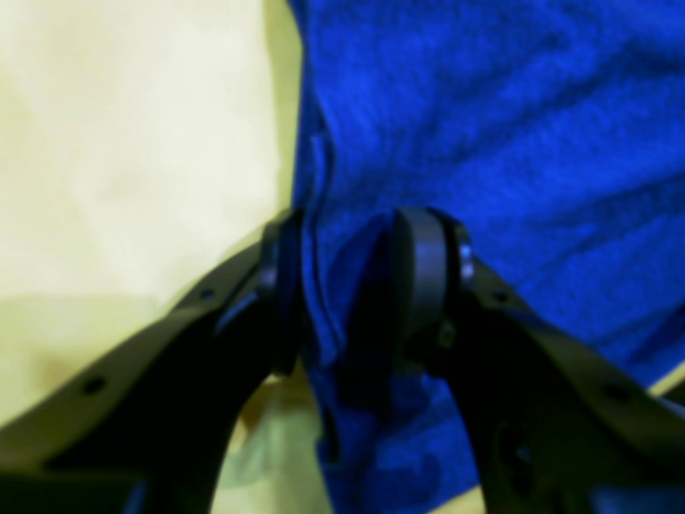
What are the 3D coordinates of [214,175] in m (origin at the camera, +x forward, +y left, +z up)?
(0.108, 0.035, 0.022)

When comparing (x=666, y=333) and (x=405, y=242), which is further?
(x=666, y=333)

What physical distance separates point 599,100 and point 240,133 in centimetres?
13.4

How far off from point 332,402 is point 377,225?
5.4 cm

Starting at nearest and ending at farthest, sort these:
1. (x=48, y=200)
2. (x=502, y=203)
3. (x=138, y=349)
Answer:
(x=138, y=349)
(x=48, y=200)
(x=502, y=203)

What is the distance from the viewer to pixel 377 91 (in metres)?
0.113

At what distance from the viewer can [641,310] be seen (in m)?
0.162

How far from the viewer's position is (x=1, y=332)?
10.0cm

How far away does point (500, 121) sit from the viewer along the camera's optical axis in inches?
5.13

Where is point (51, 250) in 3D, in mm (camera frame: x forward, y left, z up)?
(100, 72, 1)

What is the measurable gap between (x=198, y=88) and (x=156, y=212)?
0.112 feet

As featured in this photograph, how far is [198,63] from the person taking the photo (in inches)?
4.02

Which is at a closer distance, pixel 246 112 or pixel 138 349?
pixel 138 349

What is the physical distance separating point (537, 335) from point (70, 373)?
0.115 meters

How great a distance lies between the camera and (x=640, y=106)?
0.149 meters

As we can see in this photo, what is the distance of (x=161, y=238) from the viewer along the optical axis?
0.352 feet

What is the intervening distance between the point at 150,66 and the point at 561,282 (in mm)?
147

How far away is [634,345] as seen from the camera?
0.536 feet

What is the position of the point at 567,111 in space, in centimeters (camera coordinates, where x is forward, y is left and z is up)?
(14.0, -8.4, 5.5)

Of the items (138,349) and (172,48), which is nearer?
(138,349)

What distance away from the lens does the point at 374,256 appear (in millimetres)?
114

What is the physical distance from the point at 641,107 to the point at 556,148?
0.045 m

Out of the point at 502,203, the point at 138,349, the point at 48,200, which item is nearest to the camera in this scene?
the point at 138,349
